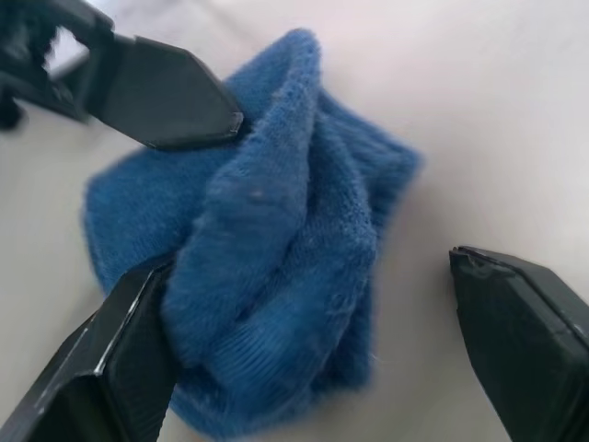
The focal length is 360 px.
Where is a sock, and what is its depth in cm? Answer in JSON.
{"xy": [275, 268], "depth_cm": 8.0}
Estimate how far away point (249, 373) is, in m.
0.075
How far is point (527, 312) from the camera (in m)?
0.064
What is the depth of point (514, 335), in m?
0.068
